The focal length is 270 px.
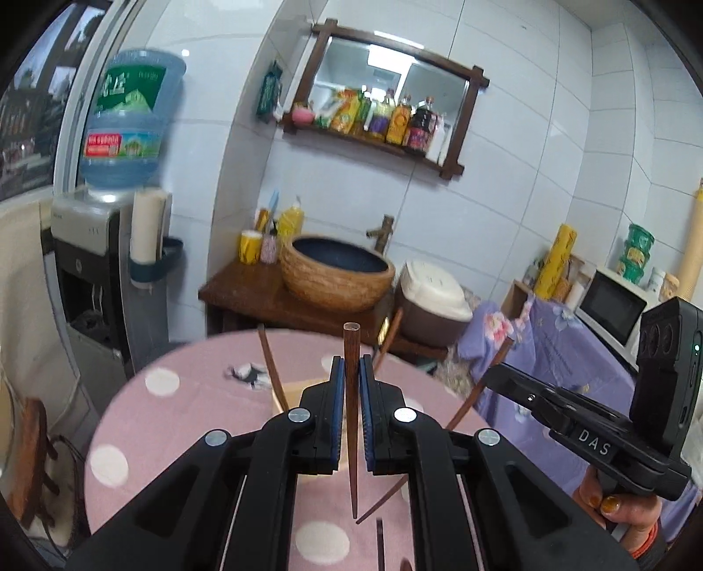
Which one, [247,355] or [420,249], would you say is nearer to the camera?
[247,355]

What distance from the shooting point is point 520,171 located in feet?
3.191

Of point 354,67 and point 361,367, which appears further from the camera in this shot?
point 354,67

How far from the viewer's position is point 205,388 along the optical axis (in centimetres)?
41.4

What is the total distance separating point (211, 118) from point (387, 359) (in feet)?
2.688

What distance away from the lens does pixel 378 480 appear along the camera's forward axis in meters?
0.352

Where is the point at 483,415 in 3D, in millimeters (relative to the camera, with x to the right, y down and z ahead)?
(436, 403, 757)

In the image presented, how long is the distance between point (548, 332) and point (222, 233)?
1.272m

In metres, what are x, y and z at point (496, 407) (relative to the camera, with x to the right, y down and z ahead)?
(0.478, 0.372, 0.743)

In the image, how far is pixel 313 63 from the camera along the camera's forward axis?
0.772 meters

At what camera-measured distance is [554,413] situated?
0.334 feet

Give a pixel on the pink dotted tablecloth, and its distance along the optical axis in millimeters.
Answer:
(176, 422), 327 millimeters

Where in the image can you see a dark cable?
(380, 545)

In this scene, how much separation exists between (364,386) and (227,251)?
91.2 cm

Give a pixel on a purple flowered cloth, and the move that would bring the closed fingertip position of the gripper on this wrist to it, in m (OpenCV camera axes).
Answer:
[554,352], offset (0.787, 0.188, 0.685)

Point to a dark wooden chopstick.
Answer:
(352, 422)

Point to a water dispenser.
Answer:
[106, 264]

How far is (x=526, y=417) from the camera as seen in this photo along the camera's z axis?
0.788 m

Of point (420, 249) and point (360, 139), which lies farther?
point (420, 249)

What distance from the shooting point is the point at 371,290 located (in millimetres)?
776

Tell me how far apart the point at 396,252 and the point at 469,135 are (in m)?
0.621

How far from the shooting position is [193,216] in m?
0.672
